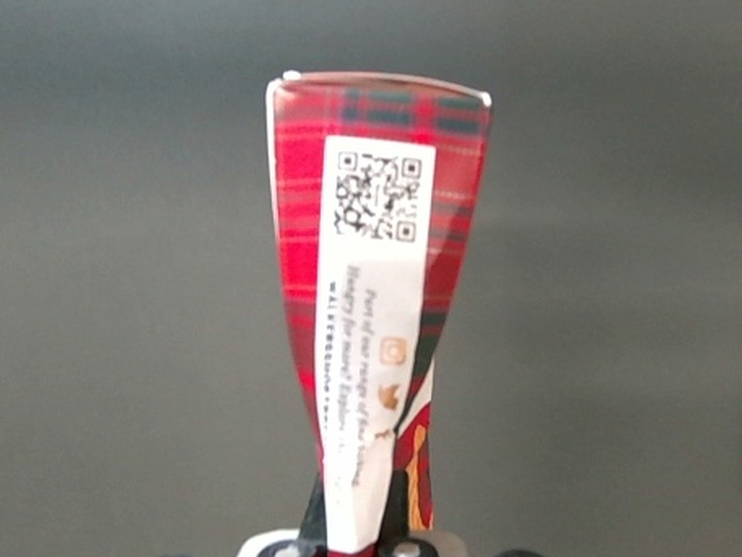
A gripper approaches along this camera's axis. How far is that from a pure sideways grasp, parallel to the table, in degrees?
about 84°
